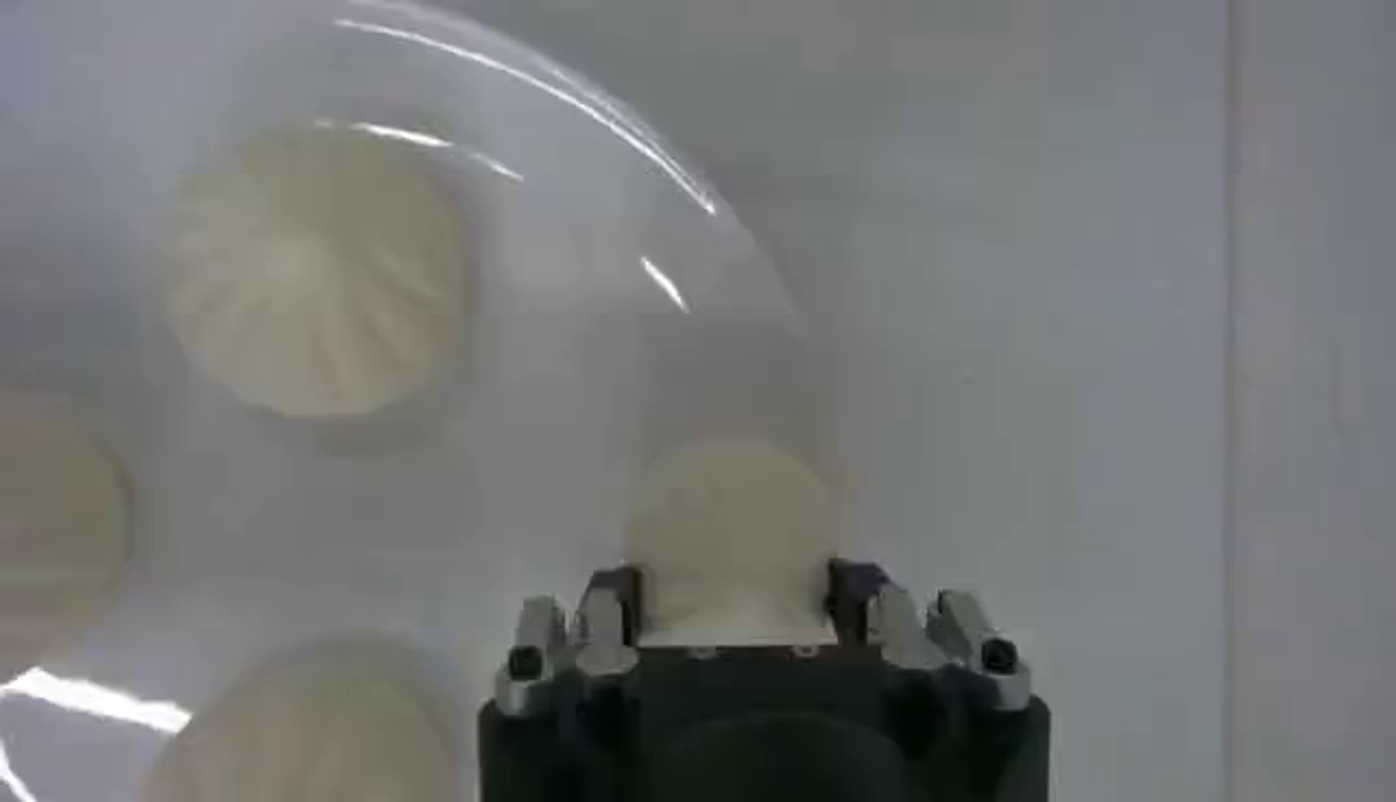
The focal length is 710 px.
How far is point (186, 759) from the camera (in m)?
0.193
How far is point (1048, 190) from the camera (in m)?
0.299
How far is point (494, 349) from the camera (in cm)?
22.3
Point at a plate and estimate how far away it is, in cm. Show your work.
Pixel: (380, 528)
Edges: (59, 401), (805, 401)
Size in the image = 805 − 59 = 746 px
Physical size ≈ 21.5 cm
Distance = focal length × physical size / size in the image = 710 × 21.5 / 746 = 20.5 cm
